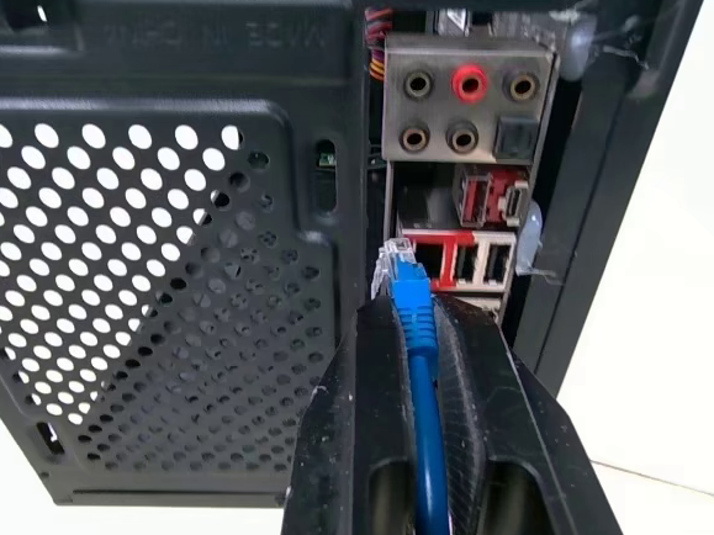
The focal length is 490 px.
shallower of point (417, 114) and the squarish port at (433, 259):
point (417, 114)
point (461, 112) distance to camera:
10.8 cm
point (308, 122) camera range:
10.6 cm
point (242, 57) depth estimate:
9.8 cm
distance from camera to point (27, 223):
12.0 cm
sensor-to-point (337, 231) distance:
12.0 cm
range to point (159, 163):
11.0 cm
